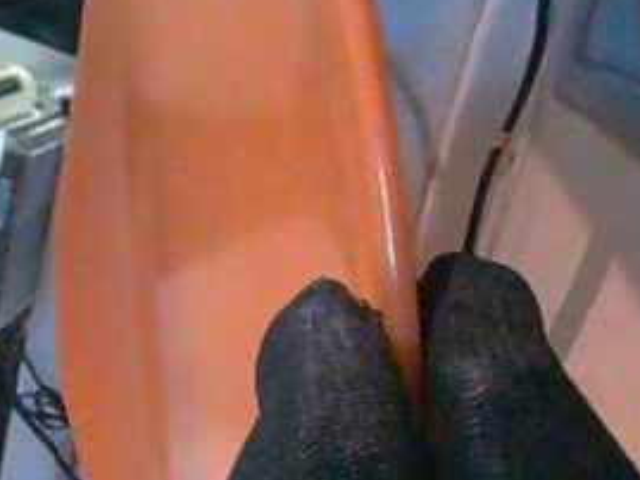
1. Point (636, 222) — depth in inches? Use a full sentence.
Point (636, 222) has a depth from the camera of 11.4 inches.
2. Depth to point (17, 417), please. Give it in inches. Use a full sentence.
Seen from the camera, point (17, 417) lies at a depth of 22.8 inches.
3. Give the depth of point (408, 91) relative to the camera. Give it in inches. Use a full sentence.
From the look of it, point (408, 91) is 20.7 inches from the camera.
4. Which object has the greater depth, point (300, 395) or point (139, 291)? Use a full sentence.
In this photo, of point (300, 395) and point (139, 291), the more distant one is point (139, 291).
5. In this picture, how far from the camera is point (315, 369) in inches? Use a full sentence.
From the look of it, point (315, 369) is 3.1 inches from the camera.
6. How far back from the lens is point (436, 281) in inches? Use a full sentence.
Seen from the camera, point (436, 281) lies at a depth of 3.6 inches.
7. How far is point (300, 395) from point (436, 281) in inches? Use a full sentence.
As the crow flies, point (300, 395) to point (436, 281) is 0.8 inches.
